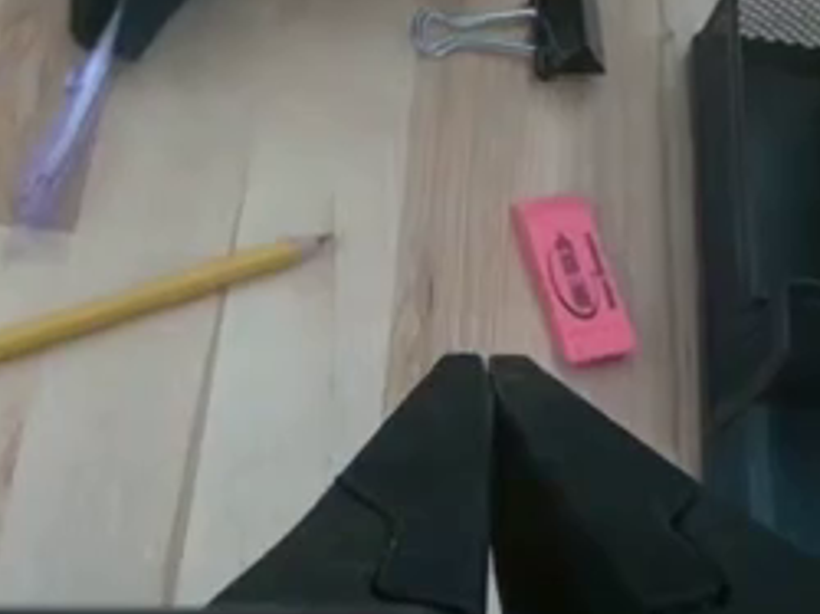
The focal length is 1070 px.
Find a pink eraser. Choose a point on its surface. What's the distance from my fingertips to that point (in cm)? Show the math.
Where the fingertips would meet: at (489, 394), depth ~ 10.9 cm
Pink eraser: at (552, 221), depth ~ 29.7 cm
Forward = object depth - fingertip depth = 29.7 - 10.9 = 18.8 cm
Right of the fingertips ~ 3.6 cm
Down from the fingertips ~ -1.6 cm
Straight-line distance = sqrt(forward**2 + right**2 + down**2) = sqrt(18.8**2 + 3.6**2 + (-1.6)**2) = 19.2 cm
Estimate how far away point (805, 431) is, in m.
0.274
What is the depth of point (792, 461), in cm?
27.1
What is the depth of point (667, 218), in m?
0.306
